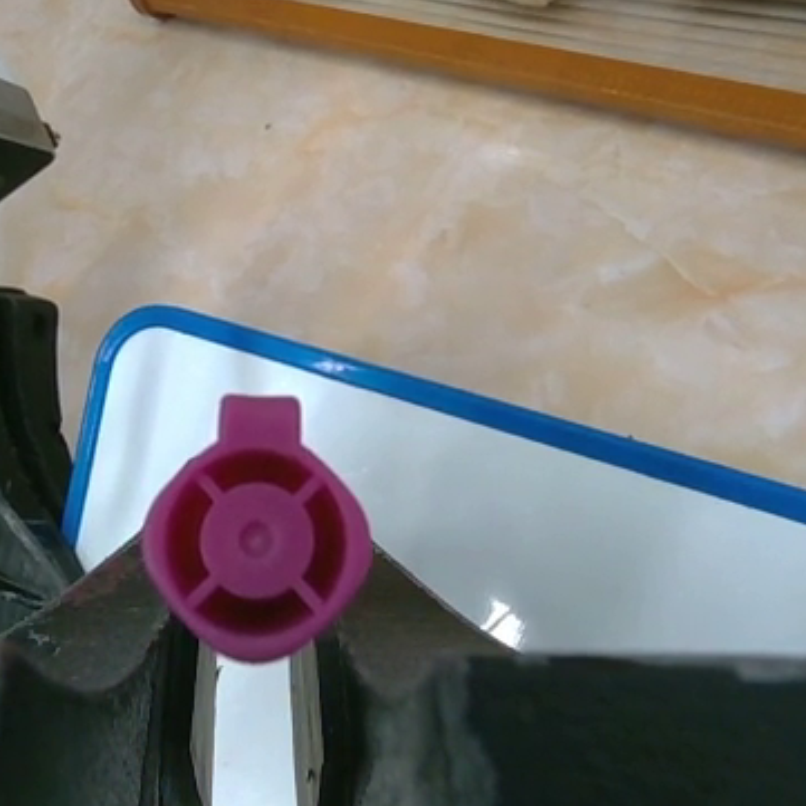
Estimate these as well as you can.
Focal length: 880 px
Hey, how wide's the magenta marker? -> 1.8cm
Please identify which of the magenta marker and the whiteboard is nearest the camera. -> The magenta marker
